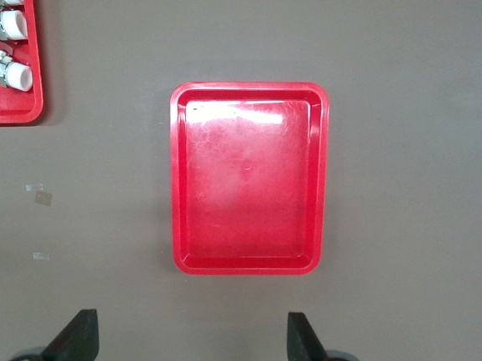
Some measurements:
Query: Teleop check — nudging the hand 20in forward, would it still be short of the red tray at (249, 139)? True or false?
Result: false
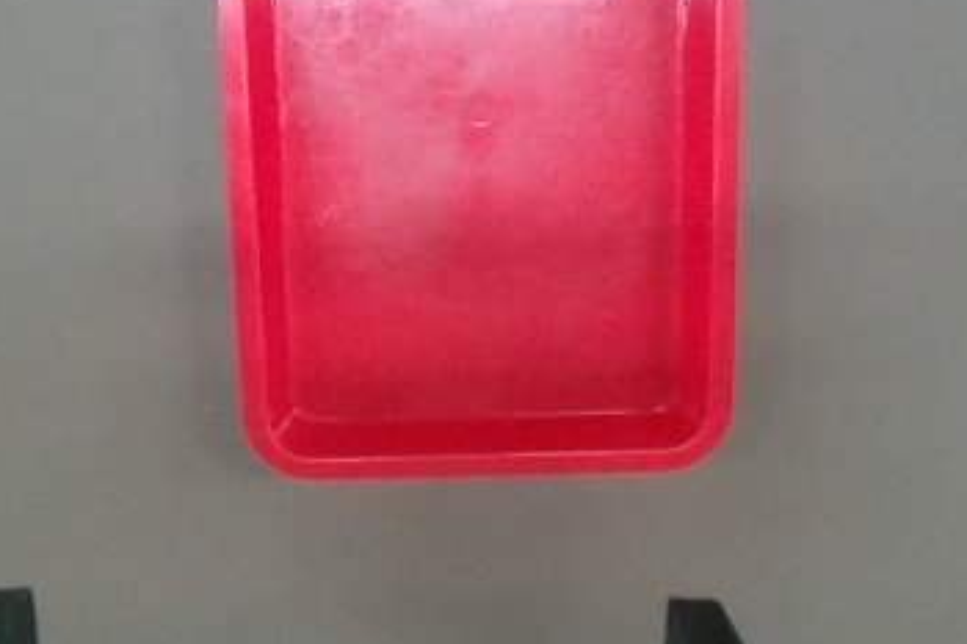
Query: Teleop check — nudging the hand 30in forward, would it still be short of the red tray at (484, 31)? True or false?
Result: false
